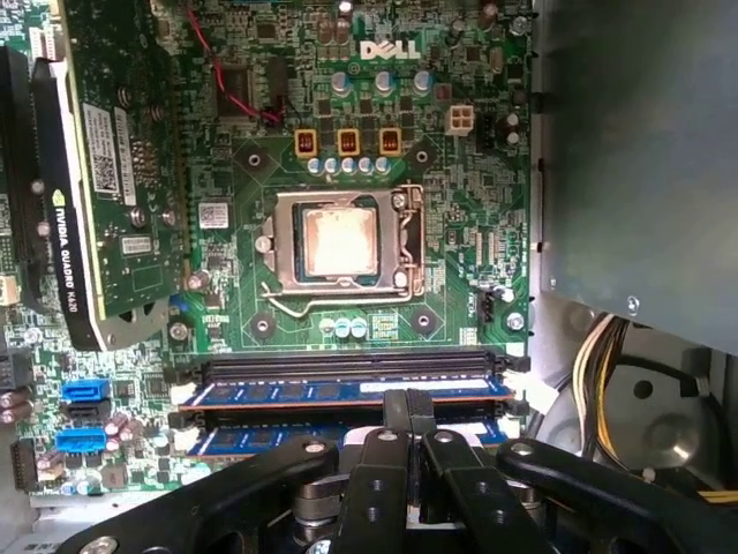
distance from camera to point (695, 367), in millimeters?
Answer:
232 millimeters
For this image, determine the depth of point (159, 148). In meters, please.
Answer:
0.179 meters
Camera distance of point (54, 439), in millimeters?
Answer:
216 millimeters
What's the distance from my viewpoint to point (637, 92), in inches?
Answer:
5.6 inches
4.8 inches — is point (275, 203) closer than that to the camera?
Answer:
no
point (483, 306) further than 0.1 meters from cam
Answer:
yes
